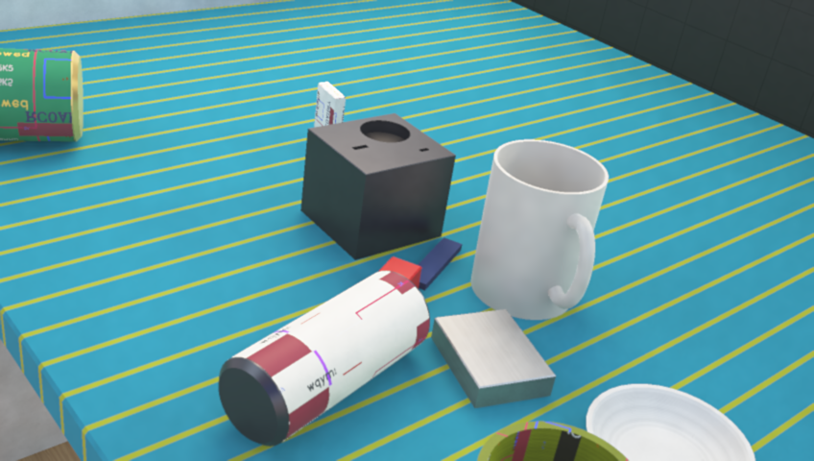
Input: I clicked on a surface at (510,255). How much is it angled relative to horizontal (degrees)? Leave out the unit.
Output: 89
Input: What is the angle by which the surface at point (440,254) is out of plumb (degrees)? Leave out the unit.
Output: 90
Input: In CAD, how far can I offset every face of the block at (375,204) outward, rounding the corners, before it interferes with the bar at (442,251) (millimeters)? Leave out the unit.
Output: 9
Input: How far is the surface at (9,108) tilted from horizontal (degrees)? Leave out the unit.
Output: 82
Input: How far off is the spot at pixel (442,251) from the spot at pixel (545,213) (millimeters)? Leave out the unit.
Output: 118
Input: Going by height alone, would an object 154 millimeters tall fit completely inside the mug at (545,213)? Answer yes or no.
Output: No.
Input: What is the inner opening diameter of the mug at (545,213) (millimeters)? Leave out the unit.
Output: 74
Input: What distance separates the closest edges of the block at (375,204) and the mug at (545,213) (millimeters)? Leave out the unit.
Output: 45
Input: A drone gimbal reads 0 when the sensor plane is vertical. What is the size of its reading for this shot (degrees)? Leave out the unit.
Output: 31
